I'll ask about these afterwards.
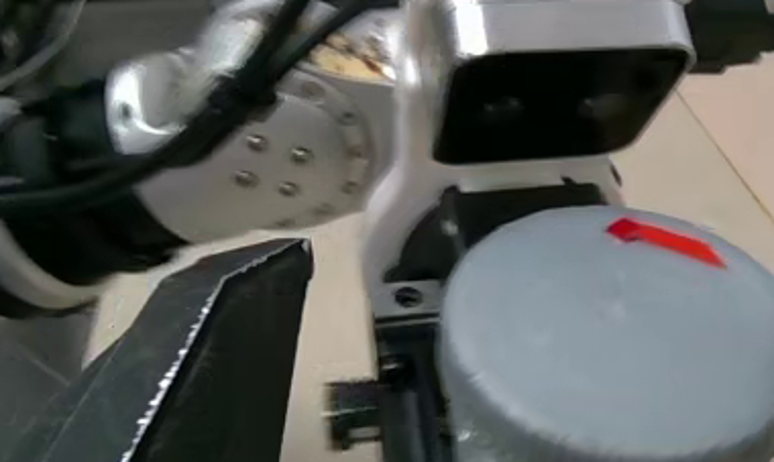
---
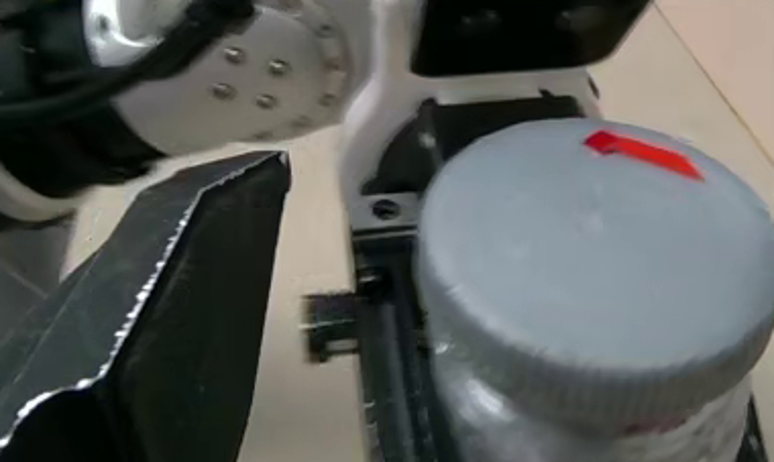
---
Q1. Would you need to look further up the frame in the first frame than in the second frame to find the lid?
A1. no

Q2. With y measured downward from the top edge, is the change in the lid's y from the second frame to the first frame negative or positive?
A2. positive

